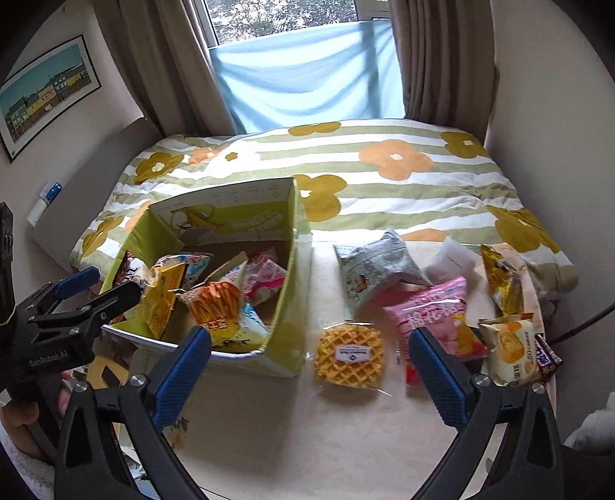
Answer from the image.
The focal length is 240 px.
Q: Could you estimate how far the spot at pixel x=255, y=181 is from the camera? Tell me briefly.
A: 303 millimetres.
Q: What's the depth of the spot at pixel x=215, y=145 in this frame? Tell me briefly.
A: It's 1071 millimetres away.
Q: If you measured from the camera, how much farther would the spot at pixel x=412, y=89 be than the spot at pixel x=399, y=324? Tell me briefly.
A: Around 592 millimetres deeper.
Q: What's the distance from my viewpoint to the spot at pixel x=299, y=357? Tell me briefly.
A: The camera is 249 millimetres from the spot at pixel x=299, y=357.
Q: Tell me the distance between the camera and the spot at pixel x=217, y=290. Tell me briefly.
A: Its depth is about 237 millimetres.
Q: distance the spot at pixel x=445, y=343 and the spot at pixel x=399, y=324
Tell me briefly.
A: roughly 56 millimetres
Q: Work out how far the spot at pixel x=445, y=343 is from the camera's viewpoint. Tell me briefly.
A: Somewhere near 204 millimetres.
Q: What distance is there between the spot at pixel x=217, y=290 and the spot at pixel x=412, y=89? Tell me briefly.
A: Estimated: 1212 millimetres.
